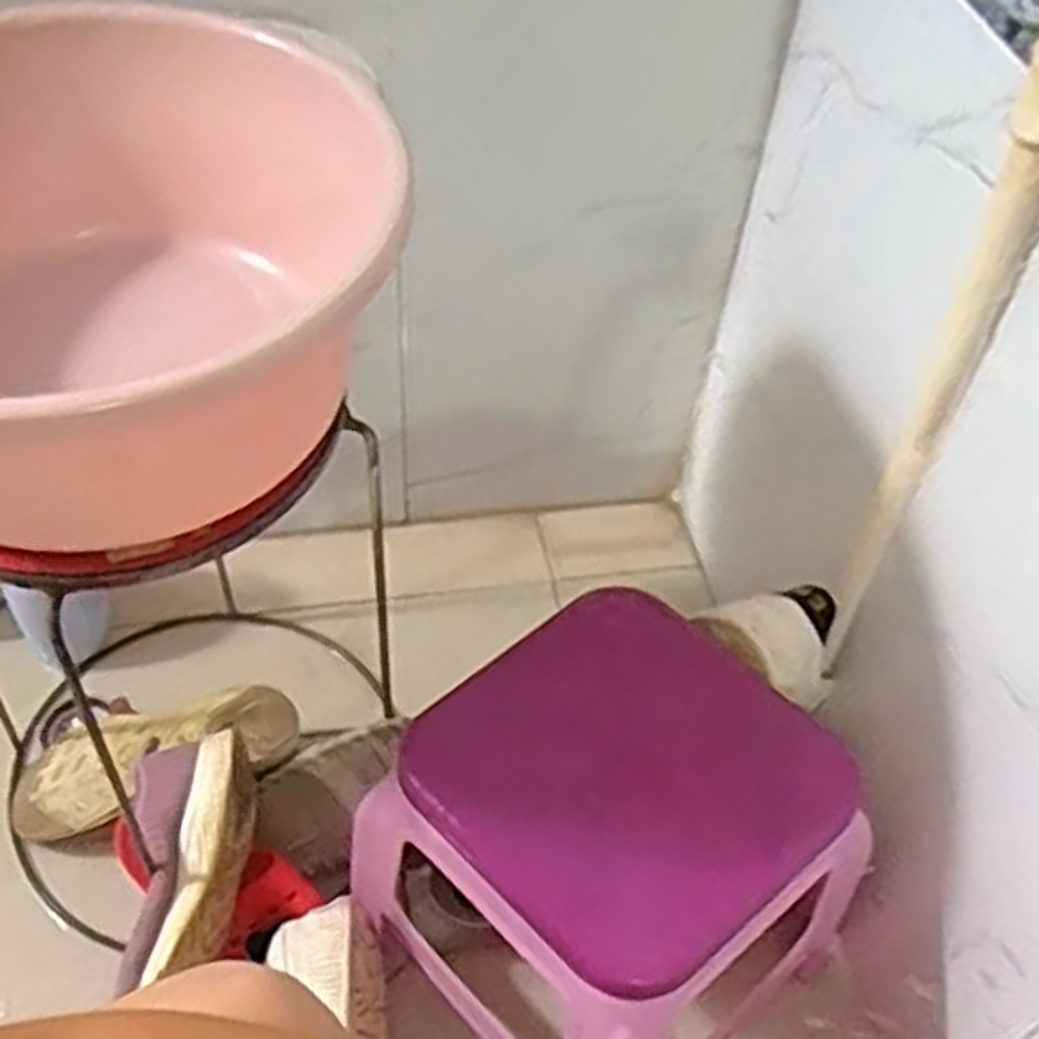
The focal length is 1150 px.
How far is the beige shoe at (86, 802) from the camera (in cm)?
98.2
